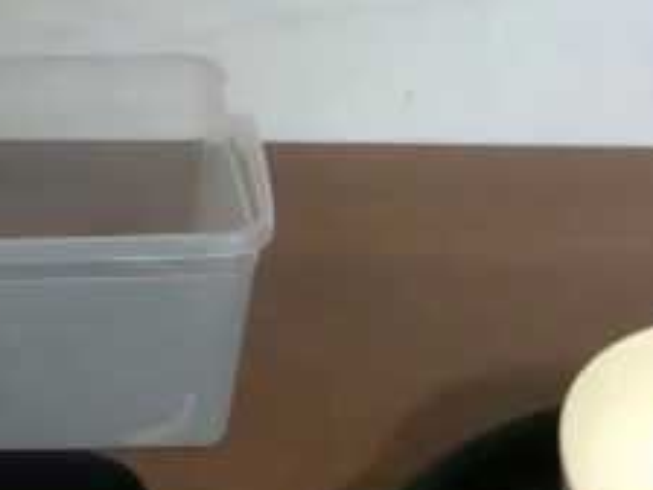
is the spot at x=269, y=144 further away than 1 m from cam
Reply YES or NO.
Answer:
NO
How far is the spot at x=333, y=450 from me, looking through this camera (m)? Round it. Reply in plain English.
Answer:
The camera is separated from the spot at x=333, y=450 by 0.37 m.
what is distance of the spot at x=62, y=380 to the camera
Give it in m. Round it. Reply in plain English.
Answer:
The scene depth at the spot at x=62, y=380 is 0.32 m.
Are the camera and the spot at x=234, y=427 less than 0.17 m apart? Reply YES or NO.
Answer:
NO
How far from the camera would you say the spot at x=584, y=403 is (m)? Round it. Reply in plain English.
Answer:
The distance from the camera to the spot at x=584, y=403 is 0.33 m.
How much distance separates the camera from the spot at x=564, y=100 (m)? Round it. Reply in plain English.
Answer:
Relative to the camera, the spot at x=564, y=100 sits at a depth of 0.65 m.
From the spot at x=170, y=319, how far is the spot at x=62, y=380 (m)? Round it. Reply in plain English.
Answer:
In the real scene, the spot at x=170, y=319 and the spot at x=62, y=380 are separated by 0.05 m, point to point.
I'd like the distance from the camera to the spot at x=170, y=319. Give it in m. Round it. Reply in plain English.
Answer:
Along the camera's viewing axis, the spot at x=170, y=319 is 0.31 m out.
